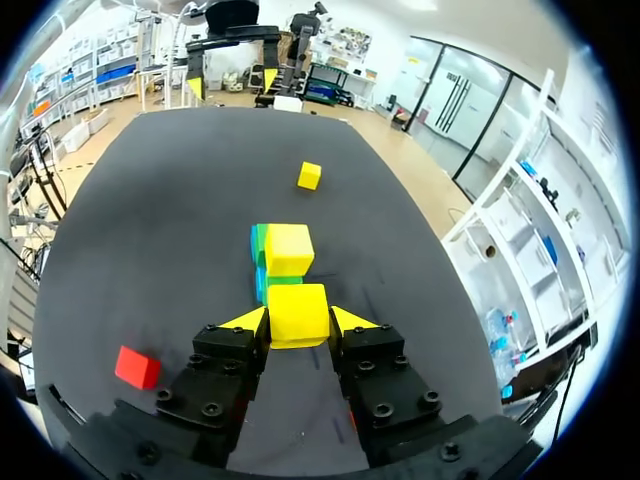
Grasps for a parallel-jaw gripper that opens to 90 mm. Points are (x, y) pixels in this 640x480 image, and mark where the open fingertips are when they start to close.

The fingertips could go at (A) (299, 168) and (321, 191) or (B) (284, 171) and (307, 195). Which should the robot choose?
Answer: A

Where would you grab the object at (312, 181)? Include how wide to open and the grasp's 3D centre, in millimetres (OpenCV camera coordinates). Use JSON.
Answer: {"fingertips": [[293, 176], [322, 183]], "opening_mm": 51, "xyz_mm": [3, -87, 341]}

